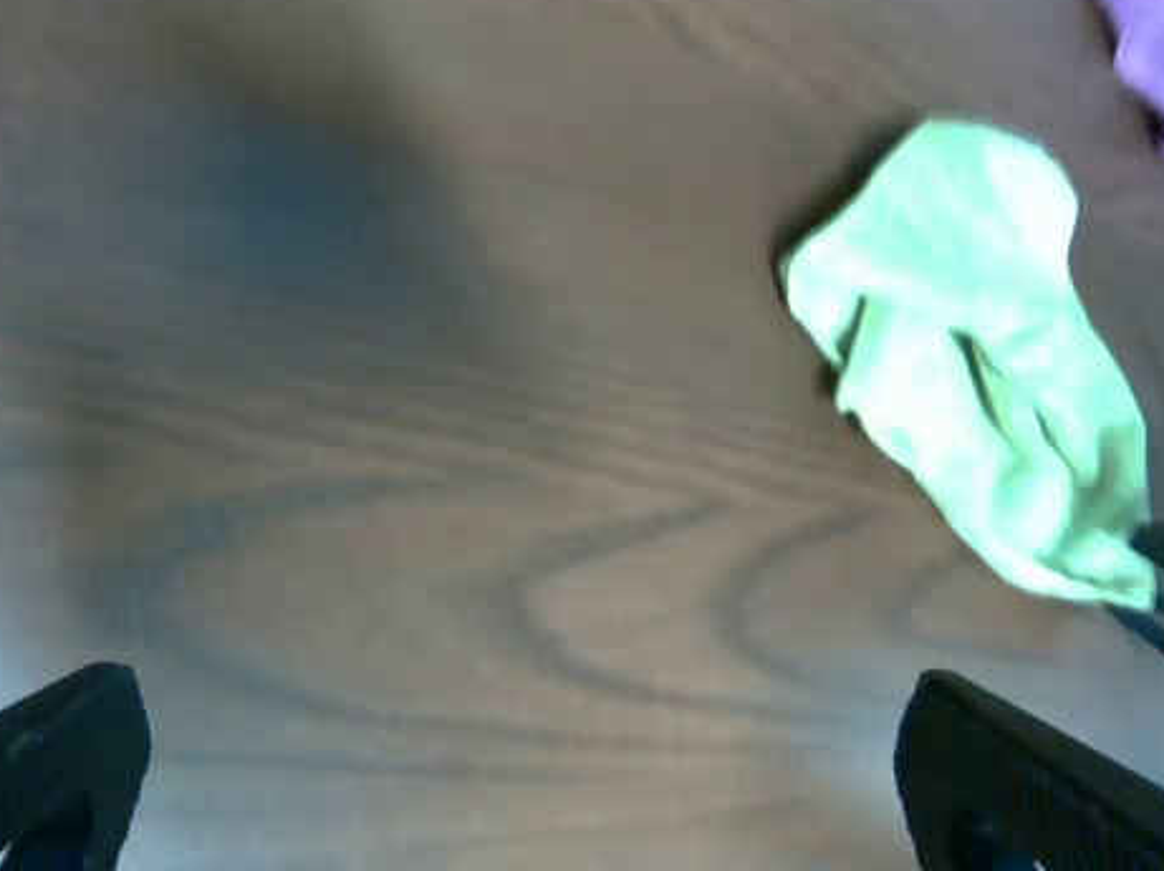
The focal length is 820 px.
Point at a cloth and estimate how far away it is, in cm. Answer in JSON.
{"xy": [988, 395], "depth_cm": 38.5}
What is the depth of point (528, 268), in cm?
27.8
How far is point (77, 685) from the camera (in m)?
0.085
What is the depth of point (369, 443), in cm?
24.4
